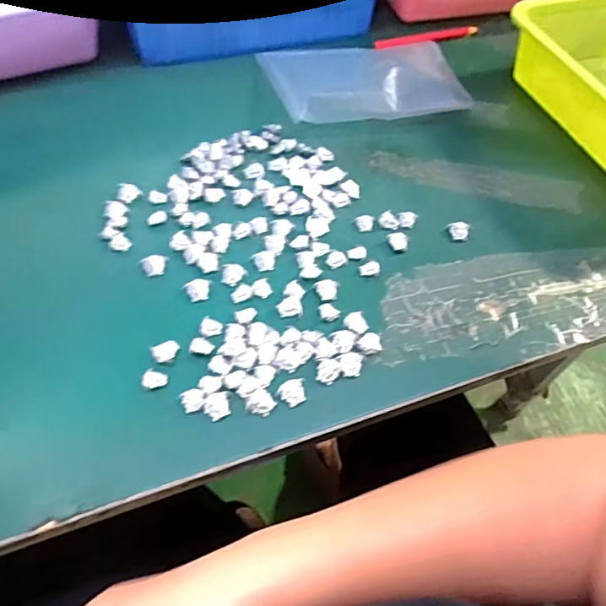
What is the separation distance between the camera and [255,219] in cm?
42.7

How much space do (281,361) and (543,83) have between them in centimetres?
40.3

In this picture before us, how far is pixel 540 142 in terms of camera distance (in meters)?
0.516

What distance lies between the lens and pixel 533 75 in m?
0.524

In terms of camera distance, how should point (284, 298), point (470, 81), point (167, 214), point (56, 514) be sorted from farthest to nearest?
point (470, 81) → point (167, 214) → point (284, 298) → point (56, 514)

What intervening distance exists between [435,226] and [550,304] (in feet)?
0.362

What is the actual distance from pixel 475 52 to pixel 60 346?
1.813 feet

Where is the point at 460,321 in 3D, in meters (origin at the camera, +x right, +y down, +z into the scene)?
(0.118, 0.014, 0.385)

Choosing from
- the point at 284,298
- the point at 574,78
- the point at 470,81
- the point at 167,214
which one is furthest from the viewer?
the point at 470,81

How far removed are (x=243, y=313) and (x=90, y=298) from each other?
115 millimetres

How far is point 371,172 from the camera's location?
1.554 ft

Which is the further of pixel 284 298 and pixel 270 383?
pixel 284 298

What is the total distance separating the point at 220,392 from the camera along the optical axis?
0.337m

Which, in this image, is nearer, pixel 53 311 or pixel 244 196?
pixel 53 311

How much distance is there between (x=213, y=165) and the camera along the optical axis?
0.458m

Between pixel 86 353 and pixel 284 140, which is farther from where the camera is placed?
pixel 284 140

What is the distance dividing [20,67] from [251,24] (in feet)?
0.791

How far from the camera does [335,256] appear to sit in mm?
410

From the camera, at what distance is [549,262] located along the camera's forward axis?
16.67 inches

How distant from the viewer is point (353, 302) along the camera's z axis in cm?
38.8

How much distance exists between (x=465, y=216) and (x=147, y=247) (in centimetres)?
27.0

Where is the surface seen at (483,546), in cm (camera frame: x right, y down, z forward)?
(8.3, 11.2, 23.5)

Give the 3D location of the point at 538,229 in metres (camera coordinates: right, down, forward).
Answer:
(0.204, -0.063, 0.444)
